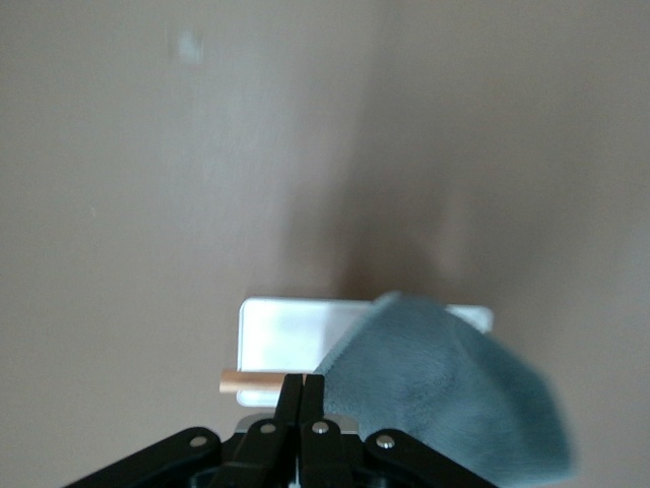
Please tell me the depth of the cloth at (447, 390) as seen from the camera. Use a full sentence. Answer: The estimated depth of the cloth at (447, 390) from the camera is 8.9 inches.
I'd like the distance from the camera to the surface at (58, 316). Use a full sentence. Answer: The camera is separated from the surface at (58, 316) by 13.9 inches.
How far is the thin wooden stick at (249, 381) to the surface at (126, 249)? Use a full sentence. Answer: The estimated distance from the surface at (126, 249) to the thin wooden stick at (249, 381) is 6.9 inches.
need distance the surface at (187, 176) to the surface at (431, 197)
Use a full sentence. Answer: Between the surface at (187, 176) and the surface at (431, 197), the distance is 8.6 inches.
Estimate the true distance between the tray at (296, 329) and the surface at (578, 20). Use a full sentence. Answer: The distance of the tray at (296, 329) from the surface at (578, 20) is about 14.7 inches.
